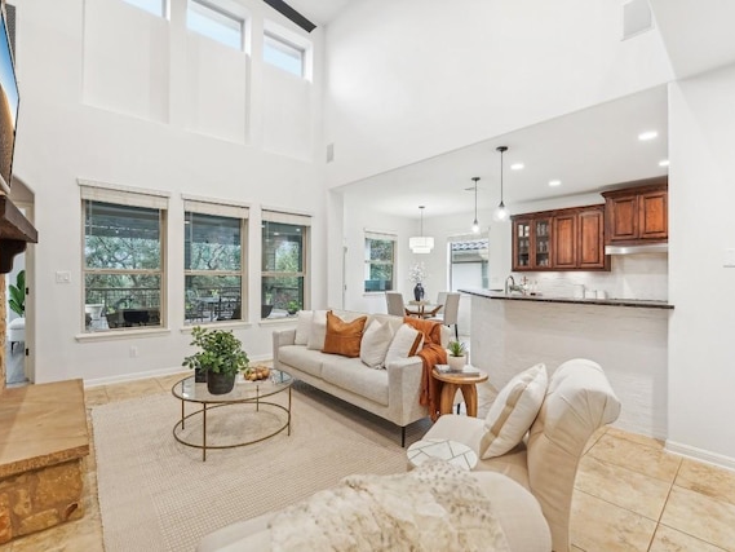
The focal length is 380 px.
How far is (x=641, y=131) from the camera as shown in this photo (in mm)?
3651

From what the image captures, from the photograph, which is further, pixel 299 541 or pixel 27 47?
pixel 27 47

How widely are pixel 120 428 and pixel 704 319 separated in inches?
180

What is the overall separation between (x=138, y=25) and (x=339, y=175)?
308 centimetres

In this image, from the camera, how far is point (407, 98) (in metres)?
4.87

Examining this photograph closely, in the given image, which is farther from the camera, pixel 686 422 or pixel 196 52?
pixel 196 52

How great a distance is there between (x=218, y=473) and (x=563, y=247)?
6029 millimetres

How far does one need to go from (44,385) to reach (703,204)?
16.7 feet

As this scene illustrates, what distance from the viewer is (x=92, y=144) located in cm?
443

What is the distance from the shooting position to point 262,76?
18.9 feet

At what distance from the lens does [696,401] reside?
264cm

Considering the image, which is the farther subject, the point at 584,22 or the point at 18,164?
the point at 18,164

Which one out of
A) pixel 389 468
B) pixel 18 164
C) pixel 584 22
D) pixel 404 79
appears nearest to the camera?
pixel 389 468

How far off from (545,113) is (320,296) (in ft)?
13.8

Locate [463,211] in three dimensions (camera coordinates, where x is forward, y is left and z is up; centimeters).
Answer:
(832, -212, 142)

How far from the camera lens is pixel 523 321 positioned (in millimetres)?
3961

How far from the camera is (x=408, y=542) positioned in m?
0.65

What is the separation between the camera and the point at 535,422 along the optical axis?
1.74m

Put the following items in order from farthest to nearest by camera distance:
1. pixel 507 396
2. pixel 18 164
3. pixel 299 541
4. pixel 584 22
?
pixel 18 164 > pixel 584 22 > pixel 507 396 > pixel 299 541

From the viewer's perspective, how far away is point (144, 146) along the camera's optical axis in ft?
15.6

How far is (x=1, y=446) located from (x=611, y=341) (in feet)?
14.1

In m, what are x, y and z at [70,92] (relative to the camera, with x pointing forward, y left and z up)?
(4.29, 3.28, 2.03)

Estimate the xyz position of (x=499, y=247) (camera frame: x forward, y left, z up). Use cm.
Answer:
(766, -269, 58)
